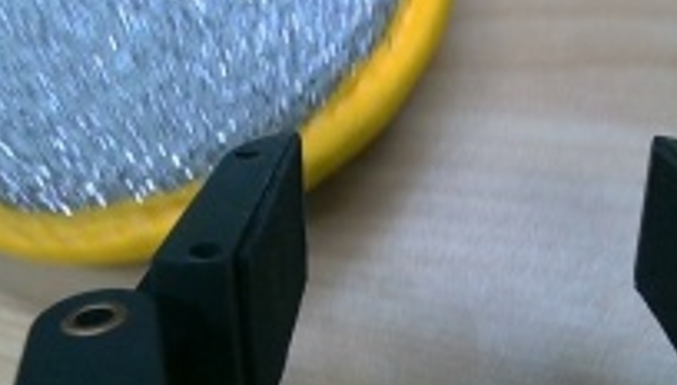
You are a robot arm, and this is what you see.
How far does the camera sit from the surface at [393, 323]?
Answer:
~13 cm
In this picture, how far from the camera is the surface at [194, 253]?
Answer:
~7 cm
is the camera less than 20 cm away from the surface at [552, 157]
Write 1 for yes and 0 for no.
Answer:
1
Could you estimate how far the surface at [81, 121] is from the camera?
Answer:
~13 cm
Please estimate how far the surface at [81, 121] lies from the surface at [552, 157].
Answer:
~9 cm
So how far away from us is the surface at [459, 81] in this picture?
Answer:
~15 cm
the depth at the surface at [147, 18]?
Answer:
~13 cm
Is the surface at [449, 101] nearer than 20 cm to the camera or not? Write 1 for yes and 0 for no.
Answer:
1
